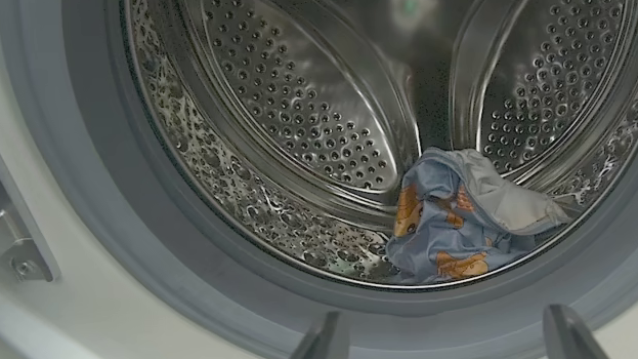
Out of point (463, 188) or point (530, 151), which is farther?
point (530, 151)

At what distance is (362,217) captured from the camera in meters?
0.607

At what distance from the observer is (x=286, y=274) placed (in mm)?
341

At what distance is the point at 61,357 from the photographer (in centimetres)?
30.7

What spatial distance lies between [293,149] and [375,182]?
0.330 feet

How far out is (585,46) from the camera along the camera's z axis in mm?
492

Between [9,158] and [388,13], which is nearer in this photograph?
[9,158]

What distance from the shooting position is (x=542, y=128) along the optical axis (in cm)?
54.2

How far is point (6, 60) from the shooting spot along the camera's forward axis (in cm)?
24.2

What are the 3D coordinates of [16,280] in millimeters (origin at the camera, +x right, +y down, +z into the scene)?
(-155, 54, 293)

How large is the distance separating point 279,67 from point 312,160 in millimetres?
108

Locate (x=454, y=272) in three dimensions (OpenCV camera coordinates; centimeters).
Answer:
(9.7, 6.6, 35.1)

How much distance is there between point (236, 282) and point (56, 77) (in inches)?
5.26

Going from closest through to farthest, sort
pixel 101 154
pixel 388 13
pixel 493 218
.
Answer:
pixel 101 154
pixel 493 218
pixel 388 13

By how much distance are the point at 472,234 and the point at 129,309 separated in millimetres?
226

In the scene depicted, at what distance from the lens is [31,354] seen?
30.0 cm

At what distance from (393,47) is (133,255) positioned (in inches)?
13.82

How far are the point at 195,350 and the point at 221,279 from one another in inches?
1.89

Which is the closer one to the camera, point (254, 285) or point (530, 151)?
point (254, 285)

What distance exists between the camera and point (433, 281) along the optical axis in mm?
344

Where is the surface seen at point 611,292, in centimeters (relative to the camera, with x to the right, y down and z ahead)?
(16.3, 6.1, 25.0)

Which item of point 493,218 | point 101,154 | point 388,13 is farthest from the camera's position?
point 388,13

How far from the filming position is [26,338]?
30.0 centimetres
